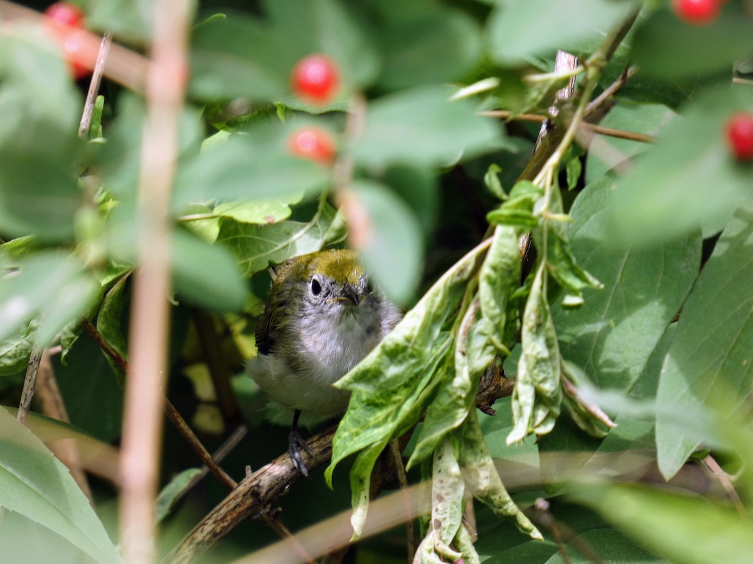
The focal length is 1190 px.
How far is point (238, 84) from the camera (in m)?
0.153
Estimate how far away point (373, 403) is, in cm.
19.9
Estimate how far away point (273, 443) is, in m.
0.330
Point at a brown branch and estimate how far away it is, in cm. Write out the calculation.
Pixel: (167, 410)
Endpoints: (83, 319), (233, 486)
Size in the image = sqrt((233 - 83)^2 + (486 - 319)^2) = 224 px
Physical size ≈ 4.9 cm
Depth = focal length * physical size / size in the image = 1190 * 4.9 / 224 = 26.0 cm
